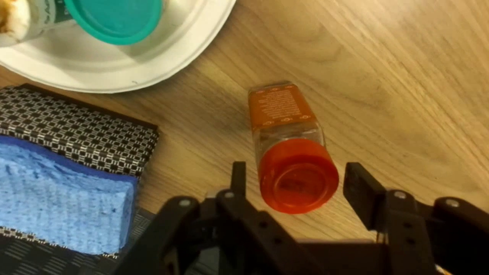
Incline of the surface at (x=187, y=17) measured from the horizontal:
47°
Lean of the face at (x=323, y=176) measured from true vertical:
89°
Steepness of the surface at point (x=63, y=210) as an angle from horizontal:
5°
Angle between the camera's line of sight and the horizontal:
60°
